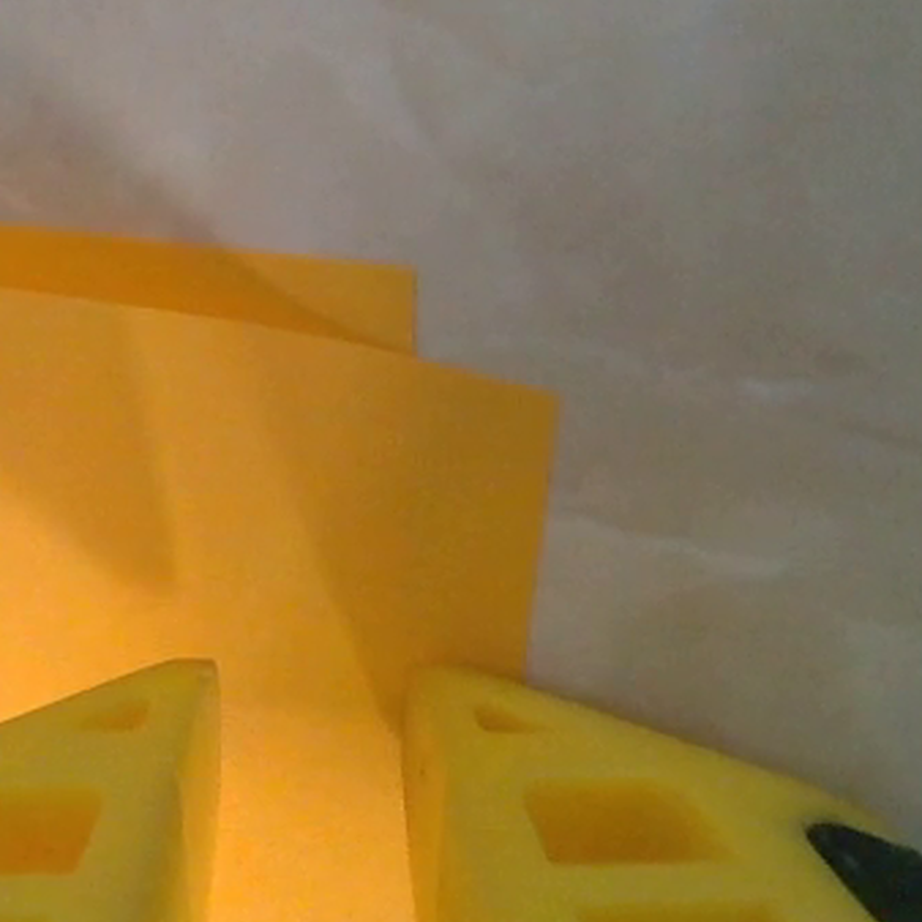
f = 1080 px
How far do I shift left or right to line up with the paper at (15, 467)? 3.0 cm left.
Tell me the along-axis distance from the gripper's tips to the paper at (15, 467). Roughly 2.2 cm.
